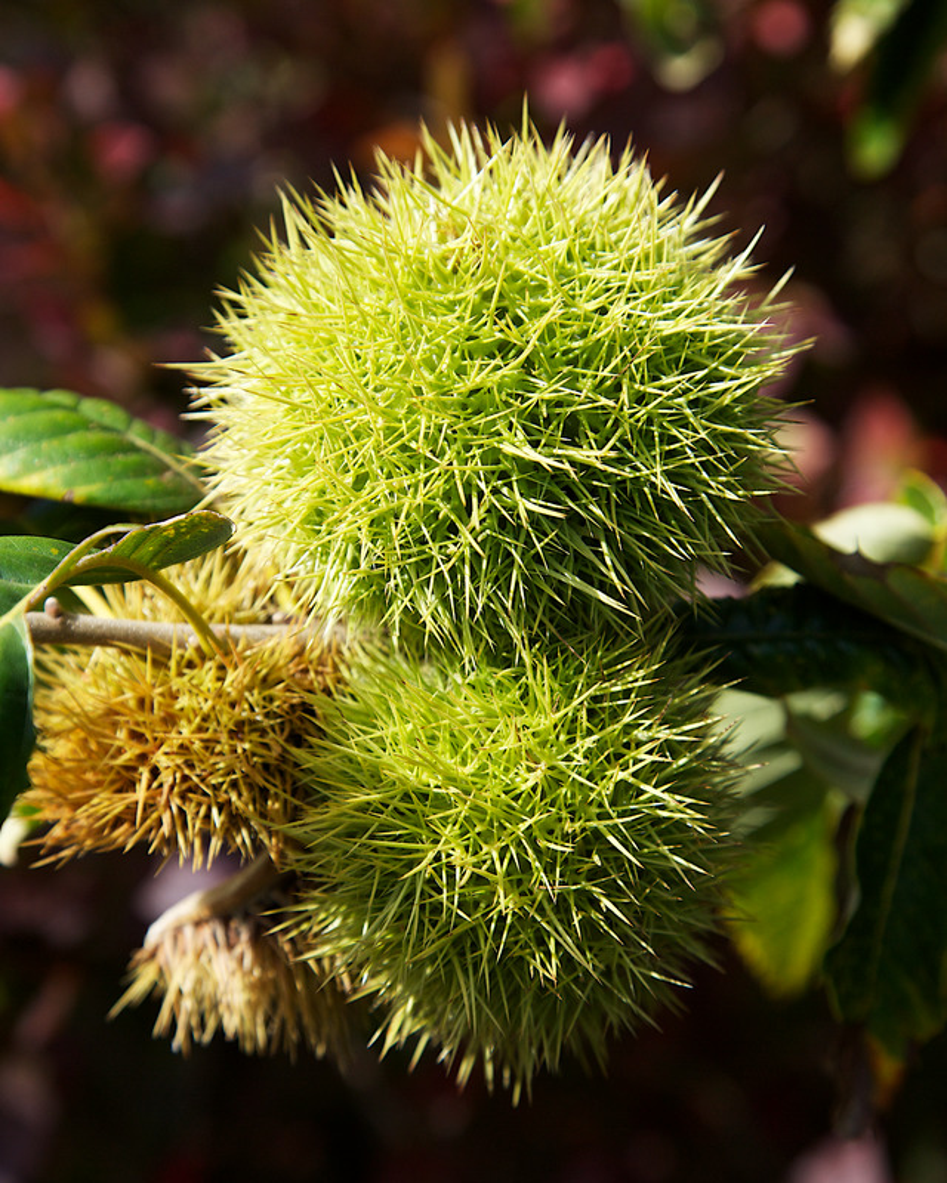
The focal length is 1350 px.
Query: Edge to edge, how wide is the spiky husk at (494,392)?
Result: 6.5 cm
Query: If you stretched a string from the spiky husk at (494,392) straight to the stem at (141,630), how long would it be?
Result: 5.1 cm
